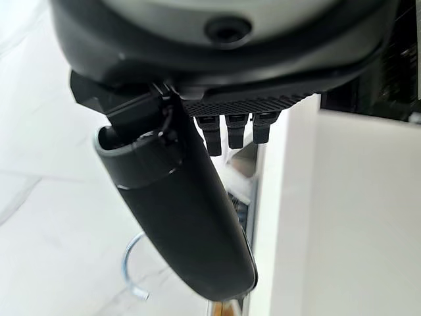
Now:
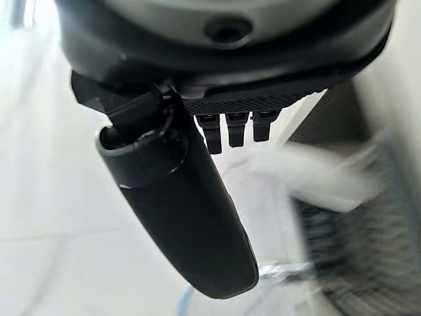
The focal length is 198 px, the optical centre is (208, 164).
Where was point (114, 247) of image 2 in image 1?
[84, 204]
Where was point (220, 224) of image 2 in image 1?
on the gripper
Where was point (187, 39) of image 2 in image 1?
on the gripper
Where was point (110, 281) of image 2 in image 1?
[76, 230]
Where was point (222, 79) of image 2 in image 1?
on the gripper
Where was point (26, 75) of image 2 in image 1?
[23, 25]
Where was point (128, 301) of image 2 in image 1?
[89, 247]
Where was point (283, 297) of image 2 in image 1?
hidden
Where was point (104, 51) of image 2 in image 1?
on the gripper
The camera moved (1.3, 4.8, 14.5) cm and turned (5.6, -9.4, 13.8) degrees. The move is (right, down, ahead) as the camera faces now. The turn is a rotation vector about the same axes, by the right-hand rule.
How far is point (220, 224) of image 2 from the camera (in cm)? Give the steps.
In image 1: it moves with the camera, so can't triangulate
Depth by eye: about 7.5 cm
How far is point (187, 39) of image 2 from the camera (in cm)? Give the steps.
In image 1: it moves with the camera, so can't triangulate
Depth by eye: about 4.7 cm
